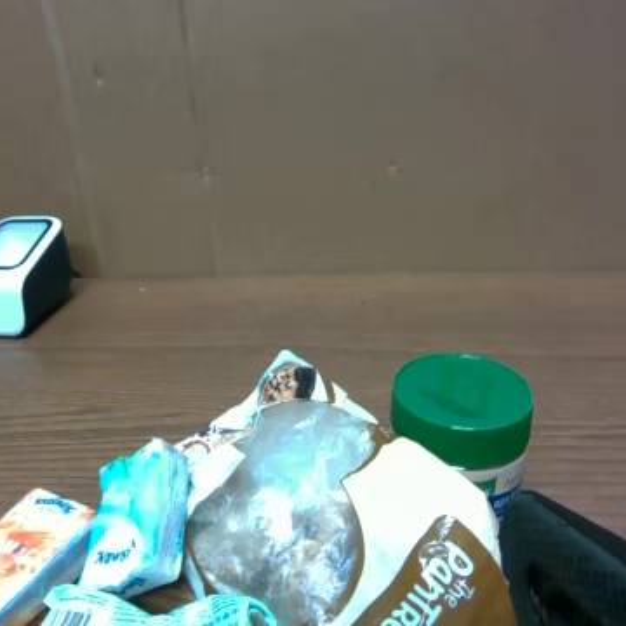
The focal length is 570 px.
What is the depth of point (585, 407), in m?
0.383
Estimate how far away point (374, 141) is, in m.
0.559
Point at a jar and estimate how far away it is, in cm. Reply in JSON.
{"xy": [463, 400], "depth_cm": 27.3}
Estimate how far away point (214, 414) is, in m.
0.421
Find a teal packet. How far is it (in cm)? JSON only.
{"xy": [134, 555], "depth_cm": 27.1}
